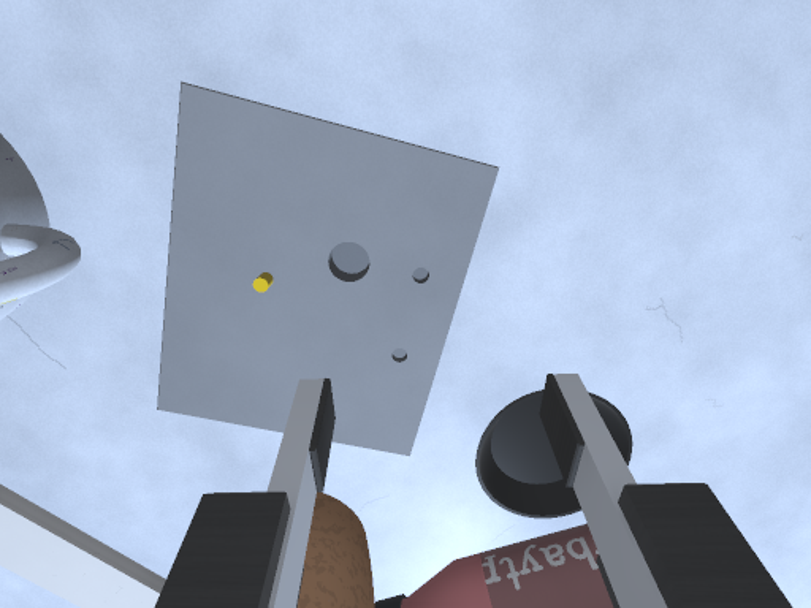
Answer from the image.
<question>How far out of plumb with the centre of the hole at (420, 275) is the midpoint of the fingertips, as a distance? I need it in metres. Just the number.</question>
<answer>0.028</answer>
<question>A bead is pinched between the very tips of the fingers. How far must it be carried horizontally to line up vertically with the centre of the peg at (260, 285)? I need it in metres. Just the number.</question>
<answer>0.064</answer>
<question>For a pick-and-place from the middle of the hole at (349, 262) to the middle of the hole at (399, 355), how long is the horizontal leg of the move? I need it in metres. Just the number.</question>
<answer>0.040</answer>
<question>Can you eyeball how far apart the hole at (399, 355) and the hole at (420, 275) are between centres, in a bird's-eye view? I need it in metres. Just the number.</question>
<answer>0.032</answer>
